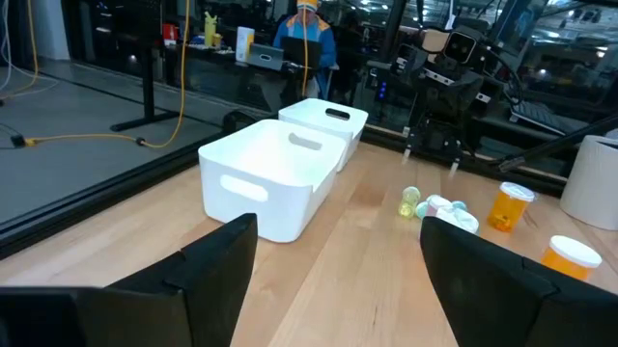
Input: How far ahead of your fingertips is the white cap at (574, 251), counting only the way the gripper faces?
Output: ~191 millimeters.
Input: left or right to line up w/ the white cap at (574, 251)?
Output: Right.
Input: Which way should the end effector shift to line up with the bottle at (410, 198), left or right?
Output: Right.
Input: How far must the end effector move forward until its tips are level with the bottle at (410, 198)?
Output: ~349 millimeters.
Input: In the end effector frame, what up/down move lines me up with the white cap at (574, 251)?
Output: Down by 134 millimeters.
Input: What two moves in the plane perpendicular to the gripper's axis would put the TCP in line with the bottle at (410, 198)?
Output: Right by 142 millimeters, then down by 141 millimeters.
